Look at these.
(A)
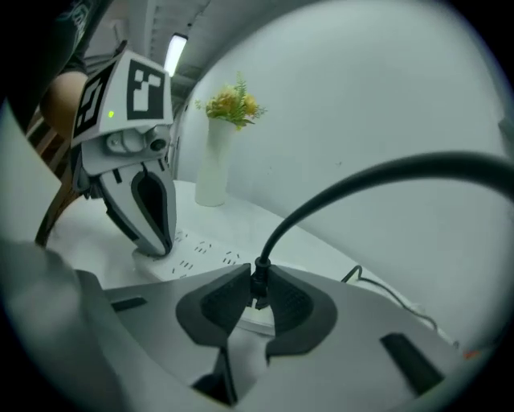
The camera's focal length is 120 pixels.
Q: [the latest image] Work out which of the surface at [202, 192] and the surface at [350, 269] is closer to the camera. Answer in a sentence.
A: Depth-wise, of the surface at [202, 192] and the surface at [350, 269], the nearer is the surface at [350, 269].
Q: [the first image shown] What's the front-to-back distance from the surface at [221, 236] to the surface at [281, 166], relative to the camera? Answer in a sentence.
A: Taking the surface at [221, 236] as the reference, the surface at [281, 166] is farther away by 0.197 m.
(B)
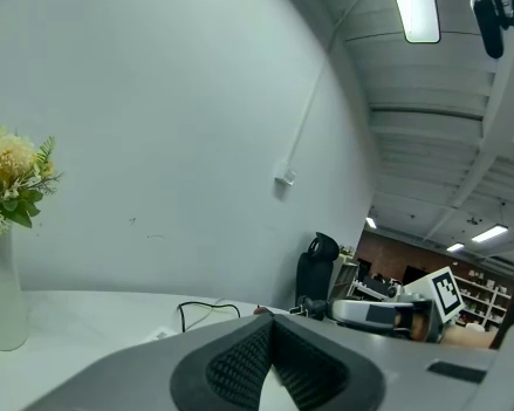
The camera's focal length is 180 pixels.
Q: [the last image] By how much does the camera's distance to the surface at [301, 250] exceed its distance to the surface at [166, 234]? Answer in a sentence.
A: The depth offset of the surface at [301, 250] relative to the surface at [166, 234] is 0.579 m.
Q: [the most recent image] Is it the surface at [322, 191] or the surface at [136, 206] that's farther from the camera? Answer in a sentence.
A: When the surface at [322, 191] and the surface at [136, 206] are compared by camera distance, the farther is the surface at [322, 191].
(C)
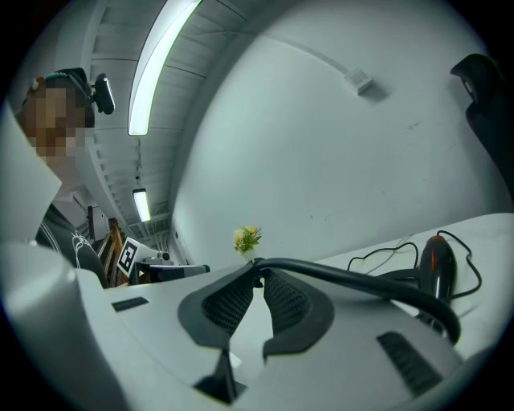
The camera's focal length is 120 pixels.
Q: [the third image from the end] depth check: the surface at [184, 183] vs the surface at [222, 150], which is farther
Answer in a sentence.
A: Between the surface at [184, 183] and the surface at [222, 150], the greater distance from the camera belongs to the surface at [184, 183].
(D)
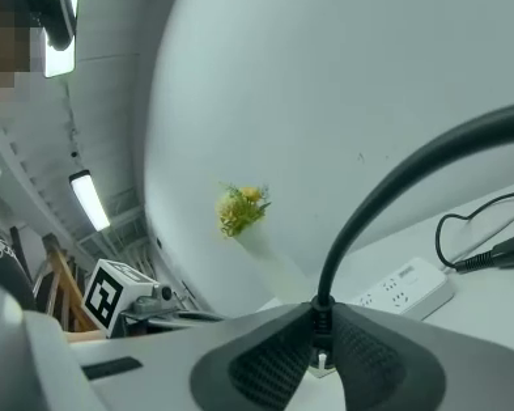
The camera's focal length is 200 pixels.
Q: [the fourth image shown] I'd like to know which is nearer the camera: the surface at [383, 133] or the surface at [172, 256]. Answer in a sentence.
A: Comparing the surface at [383, 133] with the surface at [172, 256], the nearer to the camera is the surface at [383, 133].
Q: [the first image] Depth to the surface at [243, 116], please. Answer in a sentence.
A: From where the picture was taken, the surface at [243, 116] is about 0.271 m away.
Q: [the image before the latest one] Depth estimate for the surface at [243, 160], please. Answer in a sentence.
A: The surface at [243, 160] appears at a camera distance of 0.769 m.
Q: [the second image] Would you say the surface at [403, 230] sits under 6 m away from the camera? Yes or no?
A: Yes.
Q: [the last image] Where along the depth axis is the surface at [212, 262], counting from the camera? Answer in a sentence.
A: The camera sees the surface at [212, 262] at a depth of 1.581 m.
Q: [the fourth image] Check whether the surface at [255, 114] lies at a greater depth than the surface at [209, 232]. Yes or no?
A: No.
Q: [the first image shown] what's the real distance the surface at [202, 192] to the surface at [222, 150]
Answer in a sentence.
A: The distance of the surface at [202, 192] from the surface at [222, 150] is about 0.133 m.
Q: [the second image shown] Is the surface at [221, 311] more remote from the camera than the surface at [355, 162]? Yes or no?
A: No.
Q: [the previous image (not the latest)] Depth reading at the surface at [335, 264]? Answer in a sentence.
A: Seen from the camera, the surface at [335, 264] lies at a depth of 0.434 m.
